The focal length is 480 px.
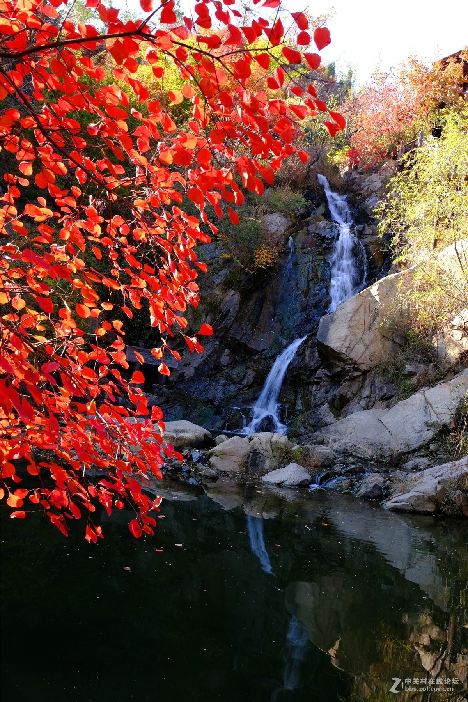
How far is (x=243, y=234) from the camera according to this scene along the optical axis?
13.8m

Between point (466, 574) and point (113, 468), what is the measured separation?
4.44 m

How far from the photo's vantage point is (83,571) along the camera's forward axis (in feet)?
12.1

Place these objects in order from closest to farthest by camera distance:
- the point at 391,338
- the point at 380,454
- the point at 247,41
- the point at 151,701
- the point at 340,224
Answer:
the point at 247,41 → the point at 151,701 → the point at 380,454 → the point at 391,338 → the point at 340,224

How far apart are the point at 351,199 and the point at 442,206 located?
8.68m

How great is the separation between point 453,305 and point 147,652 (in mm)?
8920

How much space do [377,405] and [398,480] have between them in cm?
317

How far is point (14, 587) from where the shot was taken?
336 cm

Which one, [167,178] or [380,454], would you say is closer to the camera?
[167,178]

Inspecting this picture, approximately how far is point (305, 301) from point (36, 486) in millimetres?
10164

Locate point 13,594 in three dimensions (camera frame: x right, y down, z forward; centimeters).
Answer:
(-150, 165, 326)

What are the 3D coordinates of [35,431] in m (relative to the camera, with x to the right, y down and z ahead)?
(-1.01, 0.41, 2.45)

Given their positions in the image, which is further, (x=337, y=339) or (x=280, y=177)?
(x=280, y=177)

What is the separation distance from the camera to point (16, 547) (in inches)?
157

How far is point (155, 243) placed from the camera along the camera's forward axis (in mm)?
2102

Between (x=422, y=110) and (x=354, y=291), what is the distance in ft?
25.8

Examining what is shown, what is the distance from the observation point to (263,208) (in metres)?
14.8

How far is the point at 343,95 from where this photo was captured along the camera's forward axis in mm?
31672

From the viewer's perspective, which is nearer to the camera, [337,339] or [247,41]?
[247,41]

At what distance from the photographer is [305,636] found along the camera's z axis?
125 inches

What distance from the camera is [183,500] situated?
20.5 feet

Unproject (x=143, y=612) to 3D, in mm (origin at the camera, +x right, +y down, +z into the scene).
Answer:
(-603, 1741, 3191)

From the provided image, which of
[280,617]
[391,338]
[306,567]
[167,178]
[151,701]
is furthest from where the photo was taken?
[391,338]
